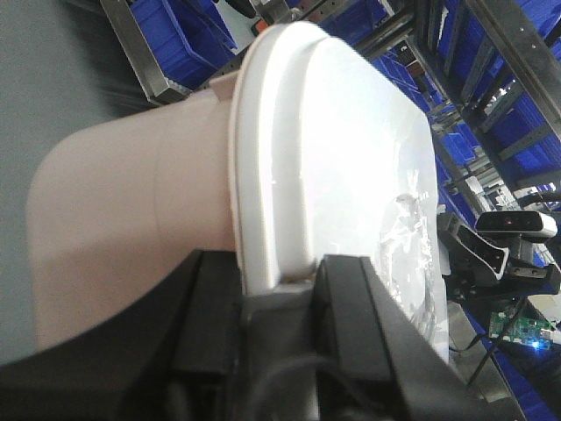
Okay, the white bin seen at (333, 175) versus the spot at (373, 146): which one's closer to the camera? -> white bin seen at (333, 175)
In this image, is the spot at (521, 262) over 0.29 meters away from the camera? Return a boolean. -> True
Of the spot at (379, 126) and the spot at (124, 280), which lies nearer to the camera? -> spot at (124, 280)
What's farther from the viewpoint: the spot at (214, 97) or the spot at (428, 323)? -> spot at (428, 323)
